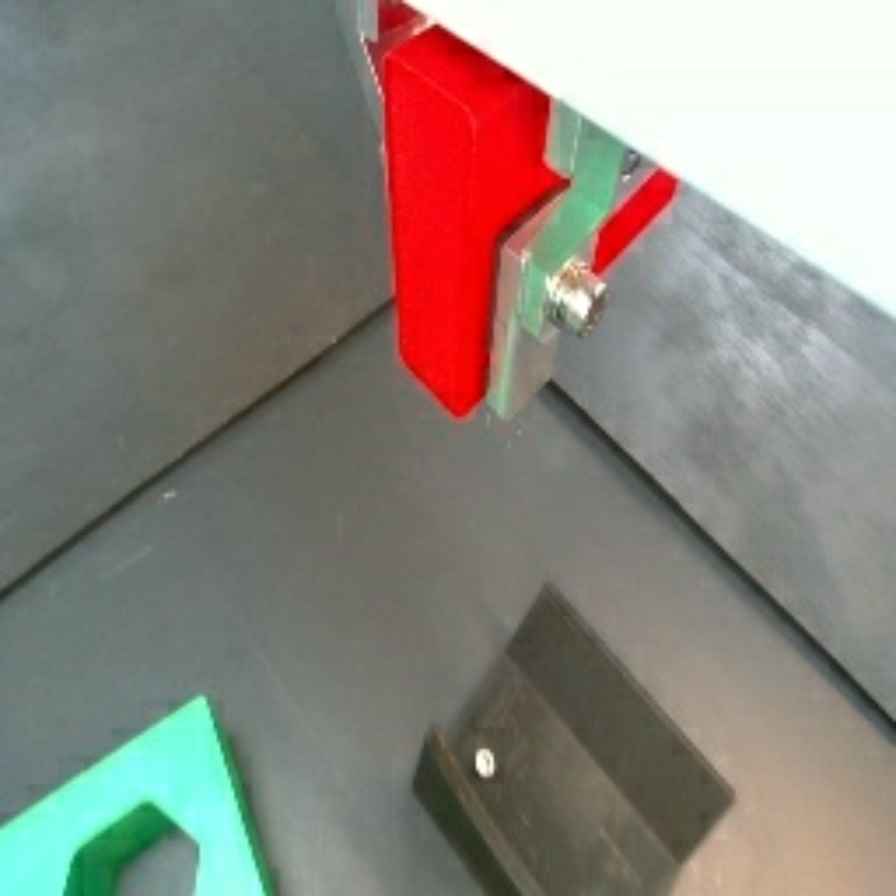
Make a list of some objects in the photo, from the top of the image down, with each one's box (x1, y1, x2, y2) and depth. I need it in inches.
1. black metal bracket: [413, 588, 735, 896], 11.4 in
2. green plastic part: [0, 696, 273, 896], 9.0 in

